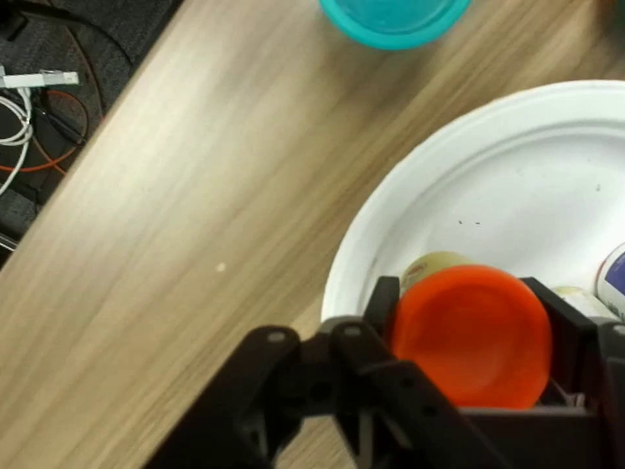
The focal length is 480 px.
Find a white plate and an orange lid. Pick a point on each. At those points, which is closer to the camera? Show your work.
White plate: pixel (586, 165), depth ≈ 21.5 cm
Orange lid: pixel (470, 327), depth ≈ 14.4 cm
Depths: 14.4 < 21.5
Answer: orange lid
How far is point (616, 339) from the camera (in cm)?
12.0
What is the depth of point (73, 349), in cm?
22.9
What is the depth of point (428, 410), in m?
0.088
